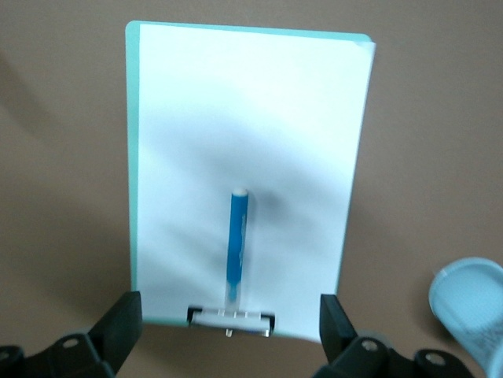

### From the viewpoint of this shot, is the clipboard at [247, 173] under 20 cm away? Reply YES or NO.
NO

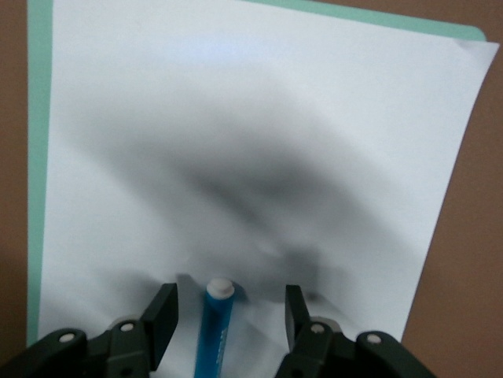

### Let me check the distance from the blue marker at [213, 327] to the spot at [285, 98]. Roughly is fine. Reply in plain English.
13 cm

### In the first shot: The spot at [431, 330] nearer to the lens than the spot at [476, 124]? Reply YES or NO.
NO

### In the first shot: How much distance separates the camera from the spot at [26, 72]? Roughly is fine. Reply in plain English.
I'd say 29 cm.

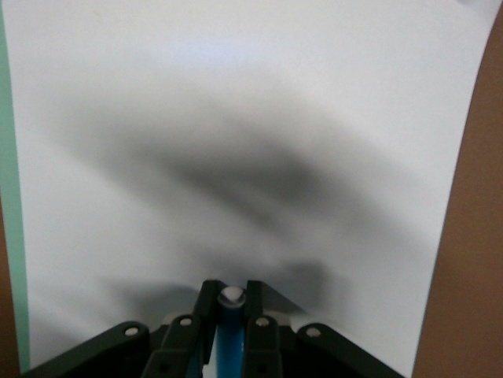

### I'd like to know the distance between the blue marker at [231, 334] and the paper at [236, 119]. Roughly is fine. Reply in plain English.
The distance is about 10 cm.

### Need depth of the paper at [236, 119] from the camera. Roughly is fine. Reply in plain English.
I'd say 14 cm.

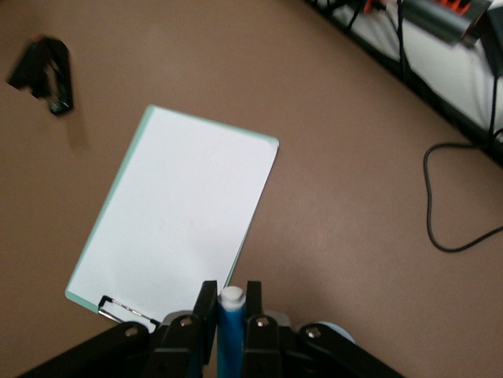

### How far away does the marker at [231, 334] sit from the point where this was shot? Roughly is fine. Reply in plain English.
It's roughly 14 cm from the lens.

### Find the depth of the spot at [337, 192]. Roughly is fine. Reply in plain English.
The camera is 39 cm from the spot at [337, 192].

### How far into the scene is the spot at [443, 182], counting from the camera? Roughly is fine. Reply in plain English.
Roughly 36 cm.

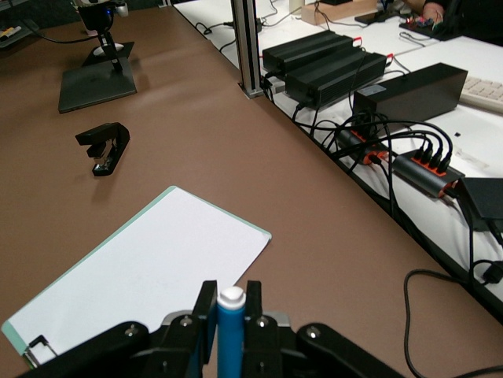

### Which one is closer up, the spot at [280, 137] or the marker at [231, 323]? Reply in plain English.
The marker at [231, 323] is closer.

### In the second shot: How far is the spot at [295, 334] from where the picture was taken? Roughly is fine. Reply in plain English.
About 12 cm from the camera.

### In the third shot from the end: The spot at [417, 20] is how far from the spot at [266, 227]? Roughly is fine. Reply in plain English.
Straight line: 11 cm.

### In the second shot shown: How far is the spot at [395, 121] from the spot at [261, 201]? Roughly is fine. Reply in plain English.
About 8 cm, straight-line.

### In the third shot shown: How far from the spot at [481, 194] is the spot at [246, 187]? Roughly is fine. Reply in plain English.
About 11 cm apart.

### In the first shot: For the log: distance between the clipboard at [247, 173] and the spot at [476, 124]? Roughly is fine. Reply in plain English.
That's roughly 22 cm.

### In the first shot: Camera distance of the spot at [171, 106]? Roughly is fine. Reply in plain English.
It's about 29 cm away.

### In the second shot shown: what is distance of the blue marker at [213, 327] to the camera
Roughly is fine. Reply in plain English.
Approximately 17 cm.

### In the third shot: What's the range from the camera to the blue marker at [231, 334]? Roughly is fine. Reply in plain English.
Depth: 14 cm.

